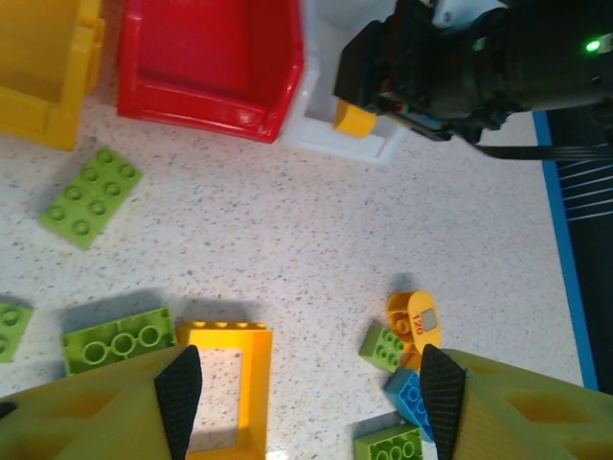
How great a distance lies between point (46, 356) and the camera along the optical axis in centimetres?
22.9

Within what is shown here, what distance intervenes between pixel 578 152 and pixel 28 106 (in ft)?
1.00

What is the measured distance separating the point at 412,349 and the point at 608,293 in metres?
0.43

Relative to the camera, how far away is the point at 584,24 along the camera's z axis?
0.16 m

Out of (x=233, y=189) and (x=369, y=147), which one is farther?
(x=369, y=147)

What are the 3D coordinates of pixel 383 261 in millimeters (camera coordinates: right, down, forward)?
(80, 33, 389)

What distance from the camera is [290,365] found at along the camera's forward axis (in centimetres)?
31.3

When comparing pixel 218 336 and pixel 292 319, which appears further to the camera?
pixel 292 319

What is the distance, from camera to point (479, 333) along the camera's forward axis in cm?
44.9

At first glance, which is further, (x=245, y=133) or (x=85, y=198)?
(x=245, y=133)

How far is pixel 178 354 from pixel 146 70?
0.28 meters

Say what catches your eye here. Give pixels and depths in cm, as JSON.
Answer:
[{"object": "yellow frame brick", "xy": [224, 384], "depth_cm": 28.2}]

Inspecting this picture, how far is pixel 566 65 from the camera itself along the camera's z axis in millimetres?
169

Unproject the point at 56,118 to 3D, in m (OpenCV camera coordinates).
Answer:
(-0.147, -0.065, 0.217)

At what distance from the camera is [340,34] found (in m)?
0.41

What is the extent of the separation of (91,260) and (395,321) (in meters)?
0.27

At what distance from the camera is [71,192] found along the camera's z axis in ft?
0.77

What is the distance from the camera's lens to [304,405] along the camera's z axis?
31.2 centimetres
